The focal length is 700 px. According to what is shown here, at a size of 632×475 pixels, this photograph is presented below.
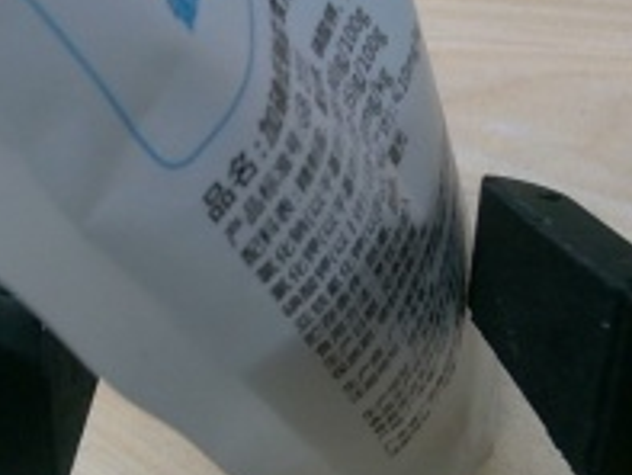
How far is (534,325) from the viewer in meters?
0.085

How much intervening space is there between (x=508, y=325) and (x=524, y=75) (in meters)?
0.128

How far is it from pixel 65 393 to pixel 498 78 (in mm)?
162

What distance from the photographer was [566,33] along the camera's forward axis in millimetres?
205

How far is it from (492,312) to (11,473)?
0.061 meters

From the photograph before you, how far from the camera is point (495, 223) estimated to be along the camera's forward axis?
0.304 ft

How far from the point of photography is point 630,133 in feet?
0.595

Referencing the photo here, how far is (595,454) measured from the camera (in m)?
0.076

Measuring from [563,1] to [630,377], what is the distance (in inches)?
6.61

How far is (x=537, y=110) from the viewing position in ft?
0.633

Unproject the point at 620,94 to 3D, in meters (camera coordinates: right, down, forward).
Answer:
(0.078, -0.038, 0.188)

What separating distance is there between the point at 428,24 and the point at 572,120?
0.195 ft

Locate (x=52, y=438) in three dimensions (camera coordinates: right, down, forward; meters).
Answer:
(-0.028, 0.022, 0.074)

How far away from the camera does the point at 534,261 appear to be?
8.5 centimetres

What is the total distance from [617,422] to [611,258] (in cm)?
1.6

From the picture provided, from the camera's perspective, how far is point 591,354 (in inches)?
2.95

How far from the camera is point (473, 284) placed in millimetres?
99

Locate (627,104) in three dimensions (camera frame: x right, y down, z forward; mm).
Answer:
(79, -35, 186)
